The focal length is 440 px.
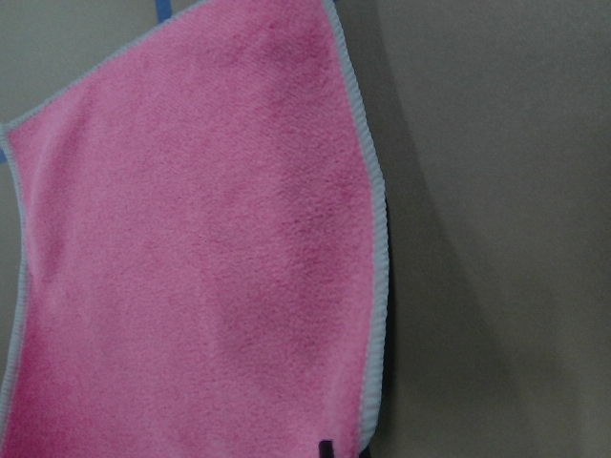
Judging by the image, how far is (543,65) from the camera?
0.478ft

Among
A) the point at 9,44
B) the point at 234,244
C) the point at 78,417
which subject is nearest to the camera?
the point at 234,244

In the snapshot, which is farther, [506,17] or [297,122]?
[297,122]

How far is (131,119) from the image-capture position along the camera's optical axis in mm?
239

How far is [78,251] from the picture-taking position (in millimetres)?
261

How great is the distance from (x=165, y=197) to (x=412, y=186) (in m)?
0.126

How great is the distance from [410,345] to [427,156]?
7.2 cm

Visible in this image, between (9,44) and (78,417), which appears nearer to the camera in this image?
(78,417)

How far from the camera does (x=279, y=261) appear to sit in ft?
0.622

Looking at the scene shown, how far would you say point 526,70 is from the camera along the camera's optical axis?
0.486 feet

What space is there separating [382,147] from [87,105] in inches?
7.19

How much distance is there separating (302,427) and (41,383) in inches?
7.52

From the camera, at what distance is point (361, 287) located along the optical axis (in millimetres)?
172

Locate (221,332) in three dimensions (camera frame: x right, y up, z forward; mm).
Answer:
(-39, -48, 203)

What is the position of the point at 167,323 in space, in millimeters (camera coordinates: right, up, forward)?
(-69, -48, 220)

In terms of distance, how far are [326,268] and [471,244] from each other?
0.056 m

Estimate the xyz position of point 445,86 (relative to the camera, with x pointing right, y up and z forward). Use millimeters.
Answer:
(51, 52, 161)

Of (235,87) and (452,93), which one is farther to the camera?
(235,87)

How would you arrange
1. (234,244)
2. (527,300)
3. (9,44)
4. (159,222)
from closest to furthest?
1. (527,300)
2. (234,244)
3. (159,222)
4. (9,44)

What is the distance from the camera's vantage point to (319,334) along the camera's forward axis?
0.179 metres

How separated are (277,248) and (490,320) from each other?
8.8cm

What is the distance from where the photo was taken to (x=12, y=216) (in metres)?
0.299

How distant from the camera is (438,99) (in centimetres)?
16.2
